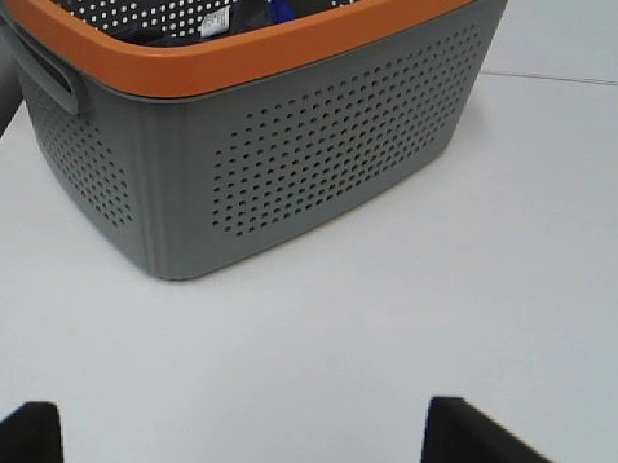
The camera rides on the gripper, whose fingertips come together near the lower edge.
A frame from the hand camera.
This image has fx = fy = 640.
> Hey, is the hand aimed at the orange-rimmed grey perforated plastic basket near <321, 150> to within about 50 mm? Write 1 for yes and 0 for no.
0
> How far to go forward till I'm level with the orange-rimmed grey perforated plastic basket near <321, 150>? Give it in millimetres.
346 mm.
